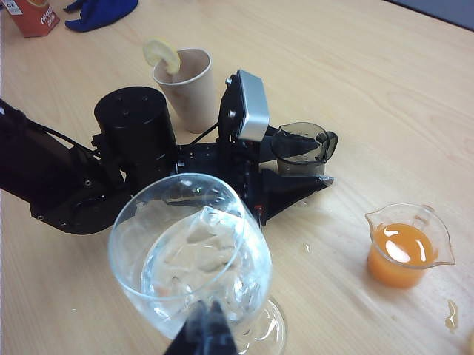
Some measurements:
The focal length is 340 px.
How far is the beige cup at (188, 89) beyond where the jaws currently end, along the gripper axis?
Projected onto the approach axis, the distance from the fingertips to the beige cup at (188, 89) comes to 34.1 cm.
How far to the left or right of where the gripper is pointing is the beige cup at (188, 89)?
Measured sideways from the fingers, the position of the beige cup at (188, 89) is 6.2 cm to the left.
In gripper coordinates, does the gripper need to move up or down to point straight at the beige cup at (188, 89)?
In the tool frame, the vertical direction toward the beige cup at (188, 89) is down.
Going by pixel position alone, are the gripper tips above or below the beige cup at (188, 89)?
In the picture, the gripper tips are below the beige cup at (188, 89).
